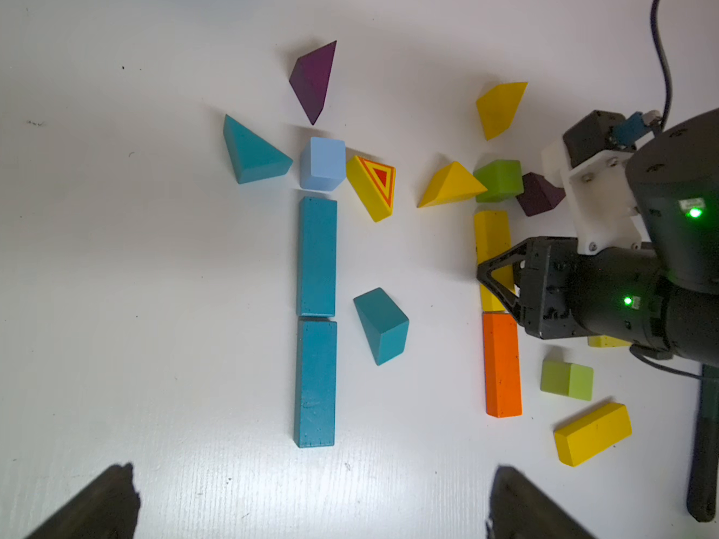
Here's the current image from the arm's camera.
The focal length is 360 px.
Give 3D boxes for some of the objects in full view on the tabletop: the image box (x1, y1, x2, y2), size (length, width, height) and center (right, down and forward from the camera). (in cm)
1. teal plastic object: [223, 115, 293, 184], [5.5, 3.0, 2.9], [-8.5, -7.6, 27.2] cm
2. light blue cube: [300, 137, 346, 192], [3.2, 3.1, 3.0], [-3.2, -7.6, 29.6] cm
3. dark purple block: [290, 42, 337, 124], [5.0, 2.7, 3.0], [-4.3, -14.3, 30.0] cm
4. teal plastic object: [354, 288, 409, 365], [5.5, 3.1, 2.8], [1.9, 4.5, 30.5] cm
5. yellow triangular block: [418, 162, 487, 208], [5.6, 2.9, 2.8], [7.9, -7.0, 34.9] cm

